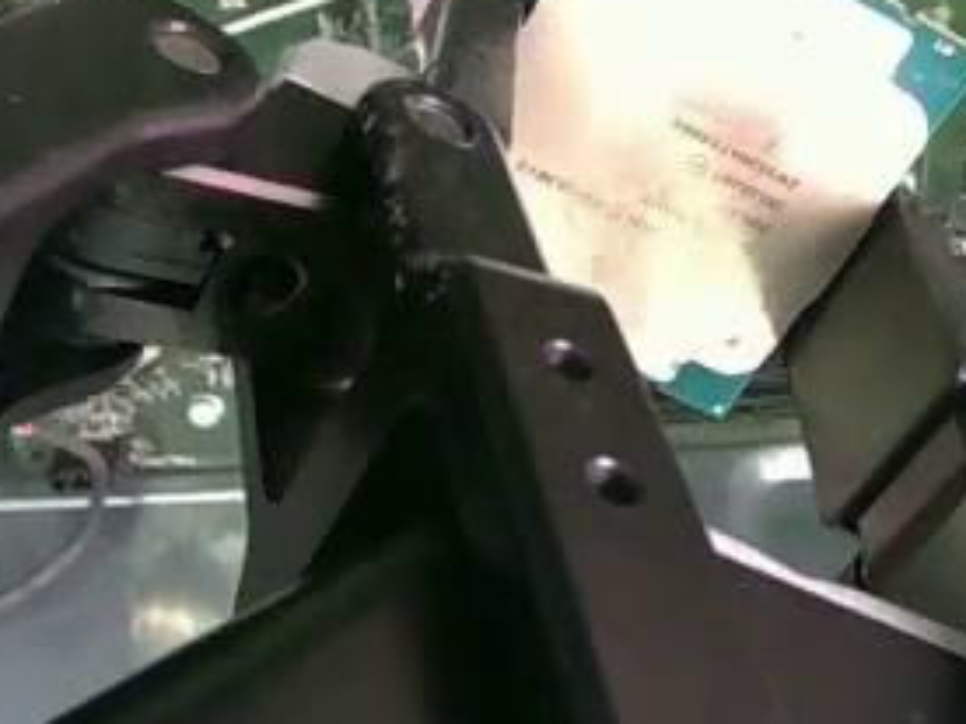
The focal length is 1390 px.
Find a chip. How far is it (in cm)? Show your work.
Position in the image: (698, 141)
Edges: (520, 46), (856, 241)
Span in pixels = √((856 - 520)² + (241 - 46)²) = 388 px
Actual span ≈ 4.1 cm
Depth = focal length × actual span / span in pixels = 1390 × 4.1 / 388 = 14.7 cm
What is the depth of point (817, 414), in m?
0.145
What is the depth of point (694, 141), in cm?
14.2
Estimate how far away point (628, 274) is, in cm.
14.9
